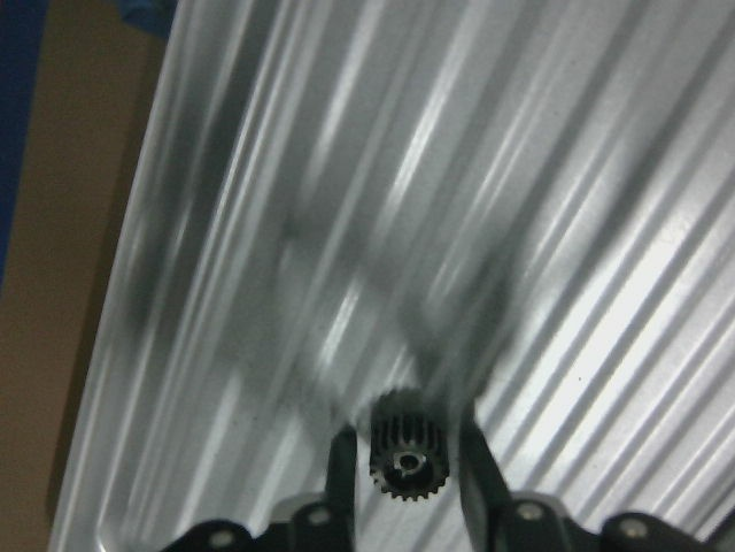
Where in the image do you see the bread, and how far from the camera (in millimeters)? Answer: Bread not found
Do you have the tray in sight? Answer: Yes
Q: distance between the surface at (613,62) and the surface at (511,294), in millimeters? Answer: 58
